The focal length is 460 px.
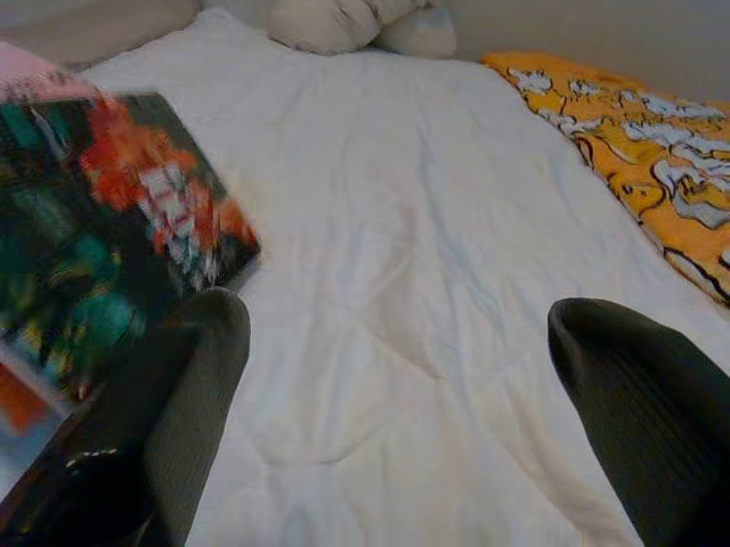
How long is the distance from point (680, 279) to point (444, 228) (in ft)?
0.798

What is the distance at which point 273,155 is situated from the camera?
1.799 feet

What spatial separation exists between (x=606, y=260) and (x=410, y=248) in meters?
0.211

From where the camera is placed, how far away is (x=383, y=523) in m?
0.242

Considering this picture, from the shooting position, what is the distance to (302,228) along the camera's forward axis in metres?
0.432

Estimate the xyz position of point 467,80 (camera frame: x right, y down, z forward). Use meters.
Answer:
(0.225, -0.411, 0.996)

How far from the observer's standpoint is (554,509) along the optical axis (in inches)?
10.32

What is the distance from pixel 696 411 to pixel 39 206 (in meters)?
0.273

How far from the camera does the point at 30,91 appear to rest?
12.04 inches

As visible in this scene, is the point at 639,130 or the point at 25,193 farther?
the point at 639,130

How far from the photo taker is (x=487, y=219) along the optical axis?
1.663 ft

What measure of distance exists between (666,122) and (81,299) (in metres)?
1.109

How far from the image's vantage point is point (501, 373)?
1.066ft

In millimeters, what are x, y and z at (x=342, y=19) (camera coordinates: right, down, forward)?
(-42, -536, 987)

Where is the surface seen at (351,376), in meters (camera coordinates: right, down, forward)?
(-0.007, 0.069, 0.302)

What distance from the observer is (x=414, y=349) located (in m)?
0.330

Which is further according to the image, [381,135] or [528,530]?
[381,135]

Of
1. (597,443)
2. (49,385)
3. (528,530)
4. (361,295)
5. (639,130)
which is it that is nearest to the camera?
(597,443)

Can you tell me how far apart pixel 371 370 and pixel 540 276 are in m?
0.209

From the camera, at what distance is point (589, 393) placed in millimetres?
86

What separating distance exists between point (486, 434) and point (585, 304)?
0.712 feet

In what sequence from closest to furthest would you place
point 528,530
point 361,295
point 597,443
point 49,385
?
point 597,443, point 49,385, point 528,530, point 361,295
